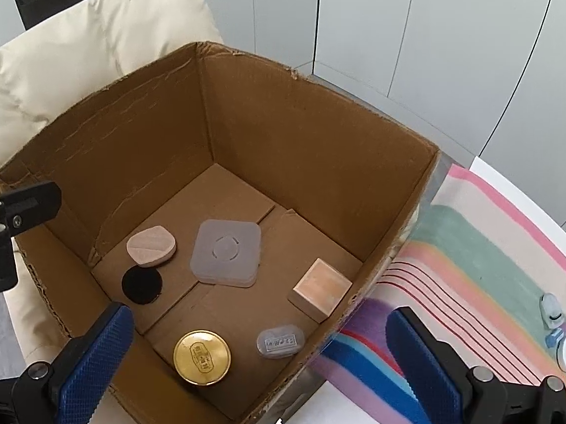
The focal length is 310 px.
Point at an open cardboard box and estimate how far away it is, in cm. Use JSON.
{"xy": [306, 116], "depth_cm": 29.2}
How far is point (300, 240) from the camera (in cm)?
40.7
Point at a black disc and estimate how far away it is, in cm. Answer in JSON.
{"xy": [141, 284], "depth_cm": 37.0}
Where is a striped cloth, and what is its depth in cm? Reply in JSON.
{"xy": [505, 264], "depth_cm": 33.5}
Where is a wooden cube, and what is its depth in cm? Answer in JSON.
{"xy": [321, 289], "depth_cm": 32.9}
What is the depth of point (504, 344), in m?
0.275
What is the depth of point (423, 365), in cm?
7.8
